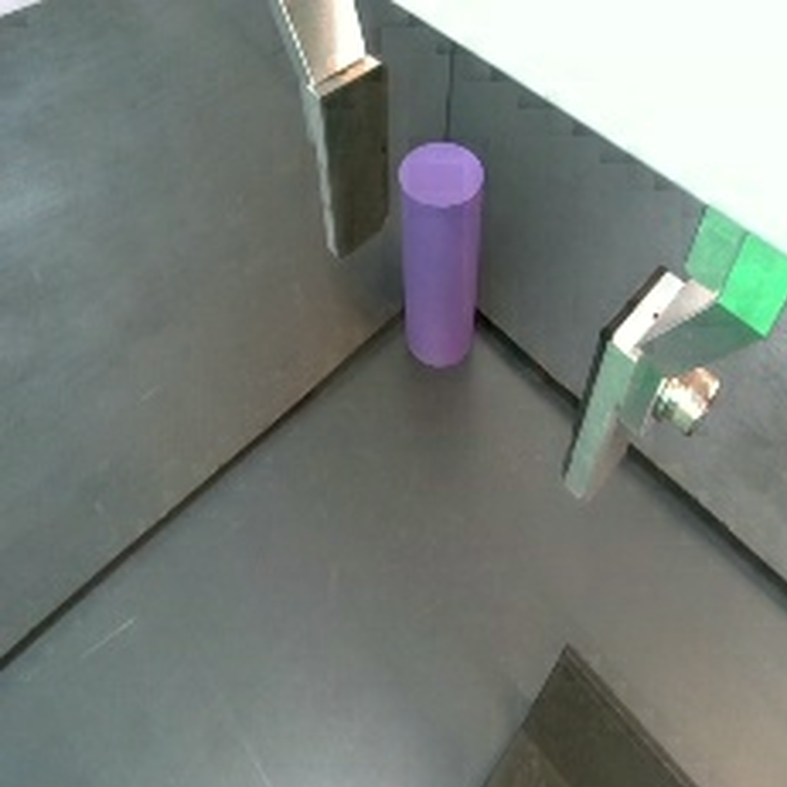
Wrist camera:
Could a parallel gripper set to 30mm close around the matte purple cylinder at (444,250)? Yes or no?
No
